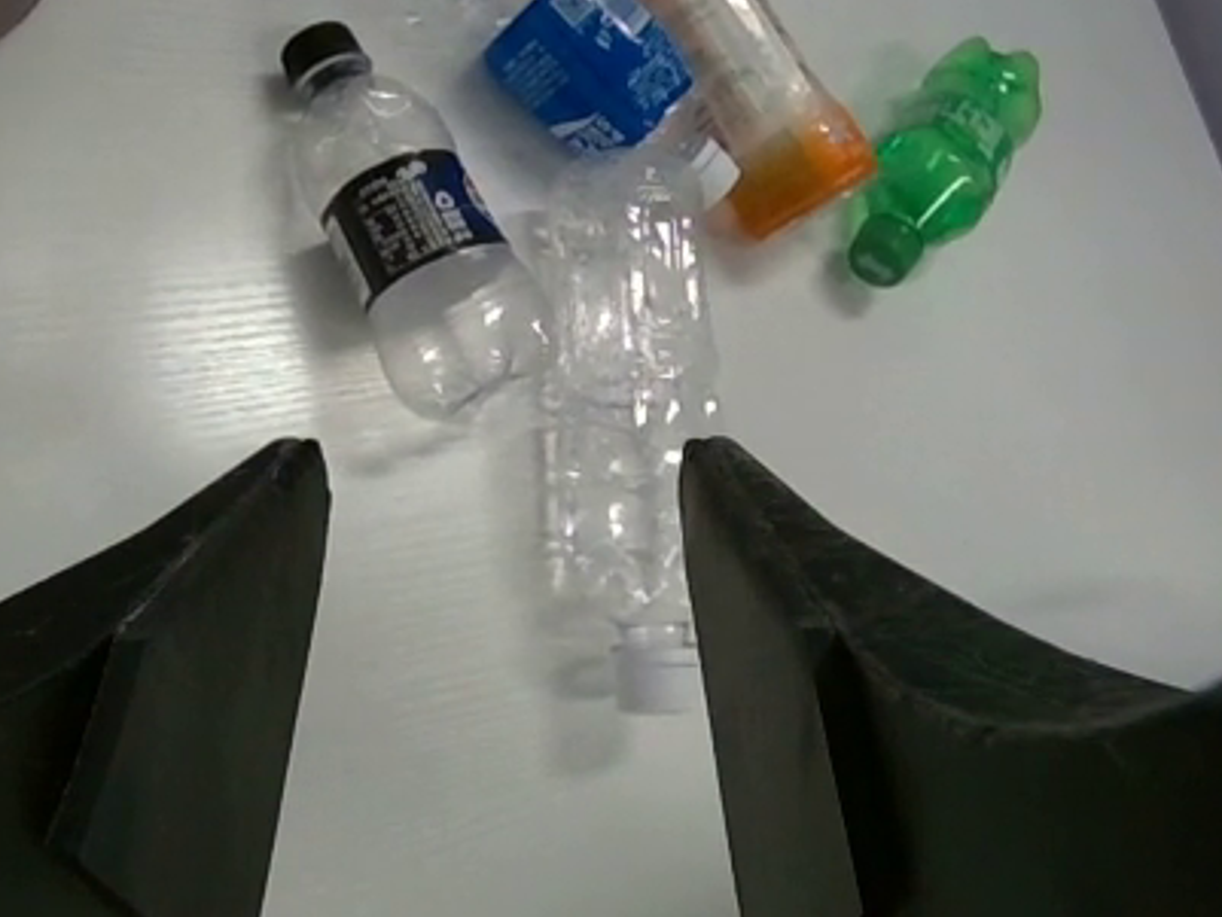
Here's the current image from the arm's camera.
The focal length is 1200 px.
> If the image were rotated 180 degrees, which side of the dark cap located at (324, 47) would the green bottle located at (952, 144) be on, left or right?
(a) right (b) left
b
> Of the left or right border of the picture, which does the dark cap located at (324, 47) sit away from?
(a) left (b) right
b
